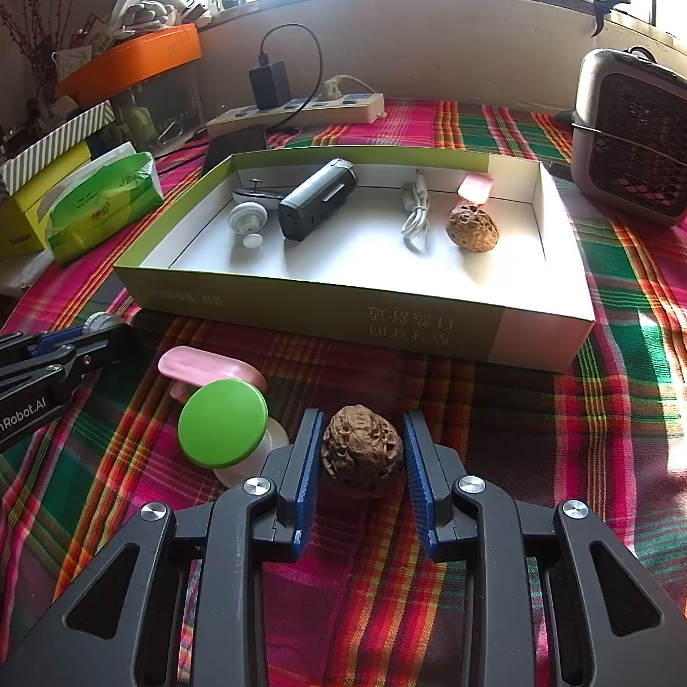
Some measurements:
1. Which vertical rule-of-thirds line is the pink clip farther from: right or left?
right
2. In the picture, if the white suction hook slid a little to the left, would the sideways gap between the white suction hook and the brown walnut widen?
yes
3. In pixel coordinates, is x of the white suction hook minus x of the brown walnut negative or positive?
negative
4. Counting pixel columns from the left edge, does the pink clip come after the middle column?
no
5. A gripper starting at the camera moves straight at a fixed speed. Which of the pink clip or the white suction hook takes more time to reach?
the white suction hook
